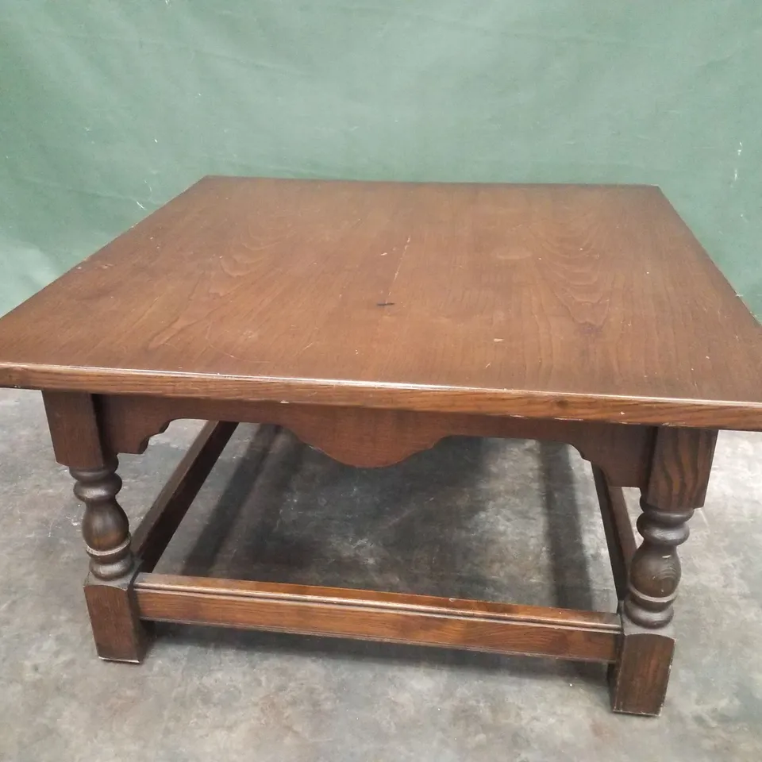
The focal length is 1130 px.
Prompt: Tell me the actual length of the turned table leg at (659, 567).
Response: About 0.35 meters.

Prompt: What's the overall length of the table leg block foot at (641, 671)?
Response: It comes to about 0.10 meters.

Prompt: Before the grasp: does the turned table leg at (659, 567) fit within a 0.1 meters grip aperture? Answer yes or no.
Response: Yes

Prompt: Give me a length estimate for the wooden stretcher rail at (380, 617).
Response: Maybe 0.62 meters.

